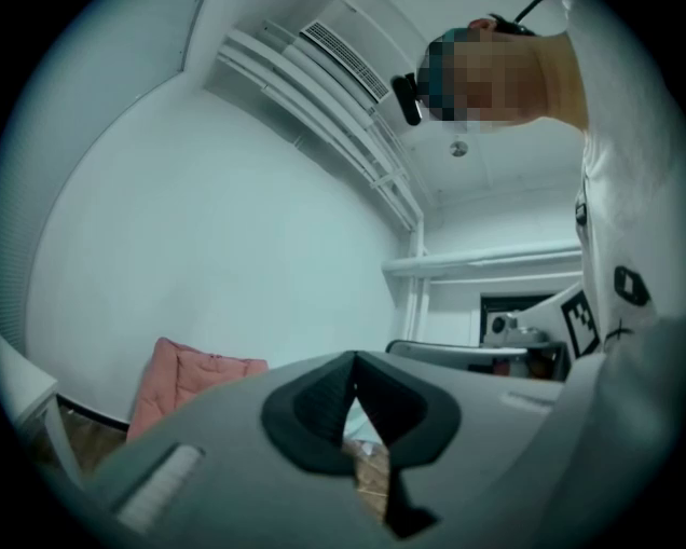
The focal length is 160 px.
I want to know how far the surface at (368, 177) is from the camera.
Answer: Roughly 169.2 centimeters
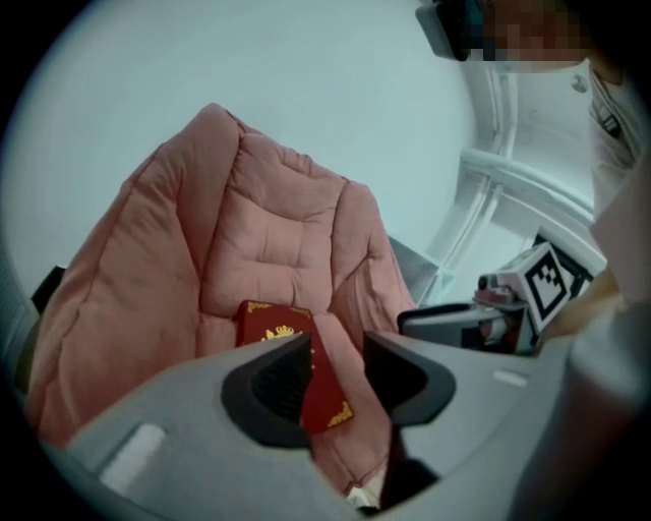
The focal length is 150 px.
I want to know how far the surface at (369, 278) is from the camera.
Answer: Roughly 43.6 centimeters
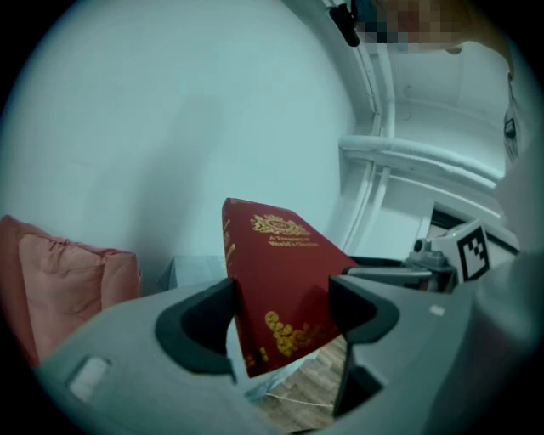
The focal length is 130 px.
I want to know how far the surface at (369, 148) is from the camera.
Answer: Roughly 105.3 centimeters
